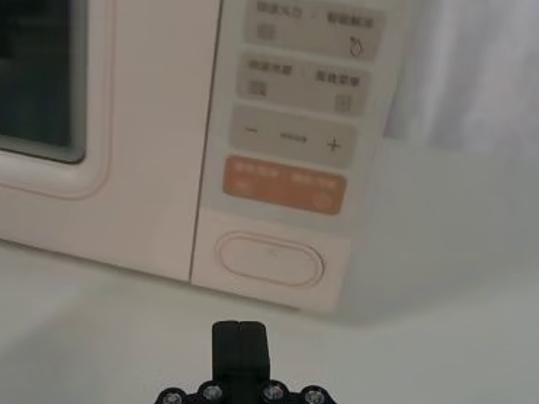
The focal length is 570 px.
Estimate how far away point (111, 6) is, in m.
0.261
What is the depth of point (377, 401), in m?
0.280
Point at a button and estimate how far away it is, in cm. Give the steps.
Position in the image: (269, 257)
Edges: (215, 248), (323, 271)
Span in the image = √((323 − 215)² + (271 − 248)²) = 110 px
True span ≈ 5.7 cm
Distance from the camera = focal length × true span ÷ span in the image = 570 × 5.7 ÷ 110 = 29.5 cm
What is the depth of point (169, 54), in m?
0.264
